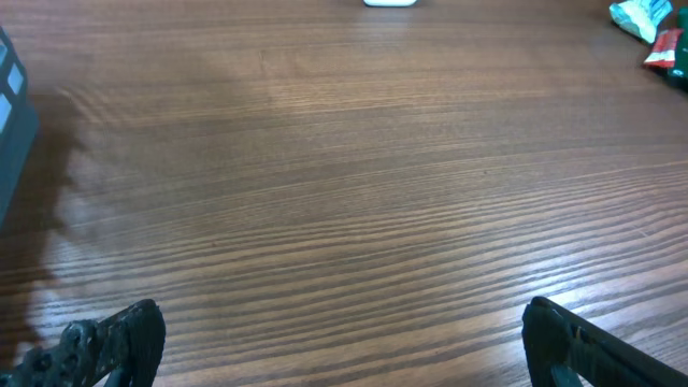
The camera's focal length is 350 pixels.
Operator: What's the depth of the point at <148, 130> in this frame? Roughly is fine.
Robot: 0.30 m
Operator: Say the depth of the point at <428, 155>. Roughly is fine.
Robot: 0.34 m
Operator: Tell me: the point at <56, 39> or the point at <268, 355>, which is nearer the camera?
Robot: the point at <268, 355>
